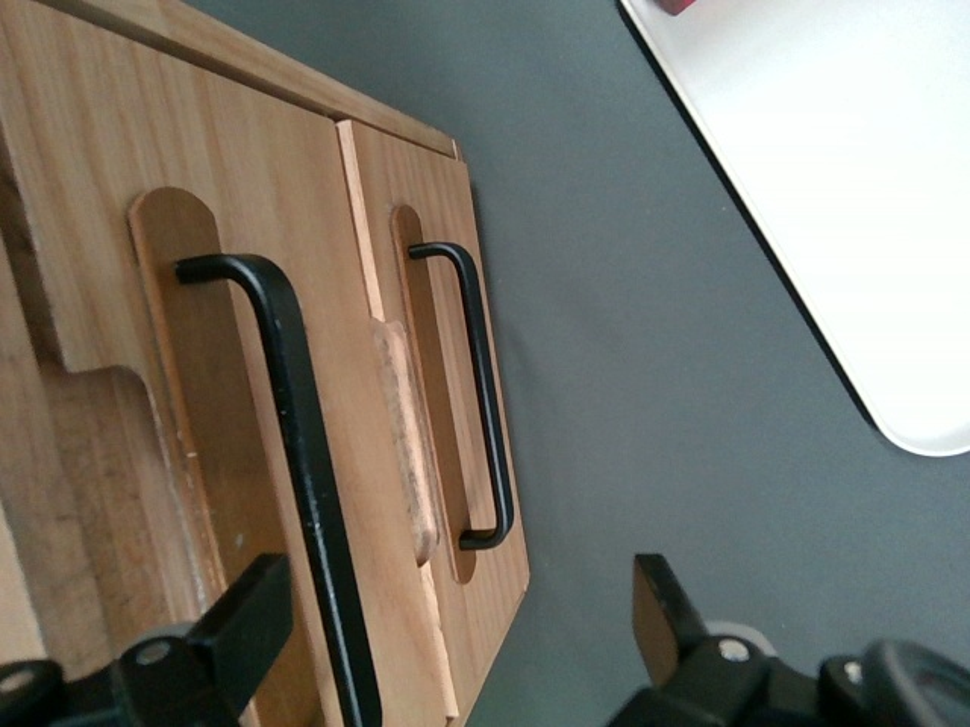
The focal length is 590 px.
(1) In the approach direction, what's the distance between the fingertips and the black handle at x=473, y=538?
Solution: roughly 162mm
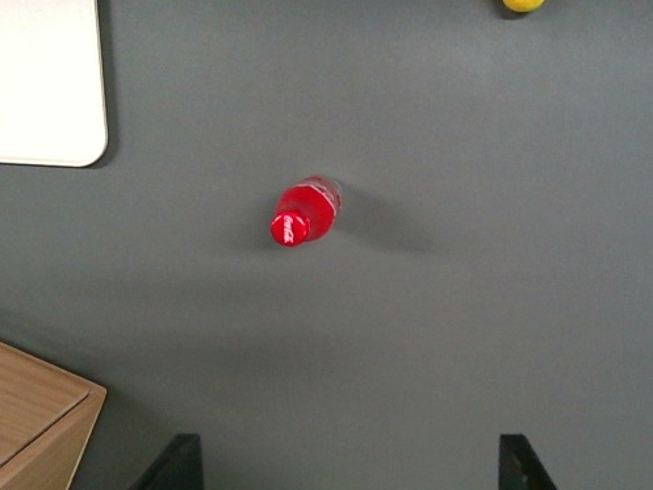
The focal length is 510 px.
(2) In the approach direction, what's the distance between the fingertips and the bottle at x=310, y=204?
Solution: roughly 277mm
